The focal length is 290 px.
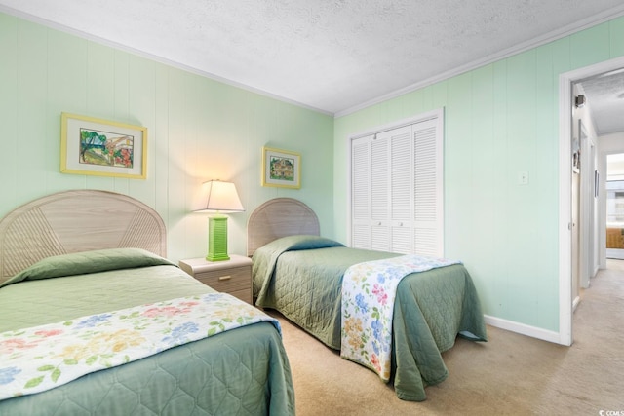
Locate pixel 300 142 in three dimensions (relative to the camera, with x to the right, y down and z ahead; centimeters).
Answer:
(-14, -84, 373)

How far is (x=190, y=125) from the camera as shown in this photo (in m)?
2.80

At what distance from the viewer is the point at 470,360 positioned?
79.0 inches

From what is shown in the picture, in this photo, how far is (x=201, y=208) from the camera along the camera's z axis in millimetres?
2658

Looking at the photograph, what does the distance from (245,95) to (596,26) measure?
9.81 ft

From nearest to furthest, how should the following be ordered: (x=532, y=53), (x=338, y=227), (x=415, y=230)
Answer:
(x=532, y=53) < (x=415, y=230) < (x=338, y=227)

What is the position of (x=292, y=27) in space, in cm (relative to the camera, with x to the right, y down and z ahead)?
(-15, -136, 220)

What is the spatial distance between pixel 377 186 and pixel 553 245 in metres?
1.81

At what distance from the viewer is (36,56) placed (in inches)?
82.7

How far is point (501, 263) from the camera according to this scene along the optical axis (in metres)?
2.55

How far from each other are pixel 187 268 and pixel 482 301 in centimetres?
265

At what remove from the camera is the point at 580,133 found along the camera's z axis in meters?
3.23

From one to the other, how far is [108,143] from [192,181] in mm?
724

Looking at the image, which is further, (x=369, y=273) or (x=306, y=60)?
(x=306, y=60)

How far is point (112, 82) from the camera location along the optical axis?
2393mm

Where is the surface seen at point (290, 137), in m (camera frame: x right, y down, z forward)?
(-0.27, -0.87, 3.62)

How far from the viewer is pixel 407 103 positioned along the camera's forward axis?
128 inches

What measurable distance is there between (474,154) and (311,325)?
2151 mm

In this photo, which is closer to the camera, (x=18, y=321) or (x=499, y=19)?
(x=18, y=321)

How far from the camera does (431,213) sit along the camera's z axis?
3.06 m

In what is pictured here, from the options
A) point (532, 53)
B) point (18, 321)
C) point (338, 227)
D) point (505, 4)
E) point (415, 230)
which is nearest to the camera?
point (18, 321)

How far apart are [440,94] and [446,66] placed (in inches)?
10.3
